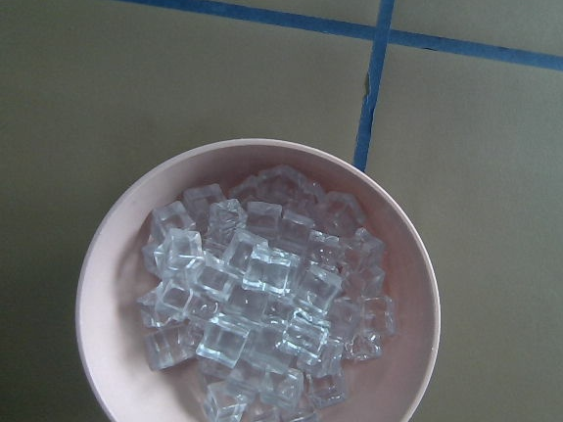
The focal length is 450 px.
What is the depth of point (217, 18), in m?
0.338
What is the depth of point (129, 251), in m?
0.287
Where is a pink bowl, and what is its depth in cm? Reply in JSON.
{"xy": [153, 406], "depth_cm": 28.6}
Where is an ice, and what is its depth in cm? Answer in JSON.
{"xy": [222, 408], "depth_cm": 29.9}
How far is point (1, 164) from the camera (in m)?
0.347
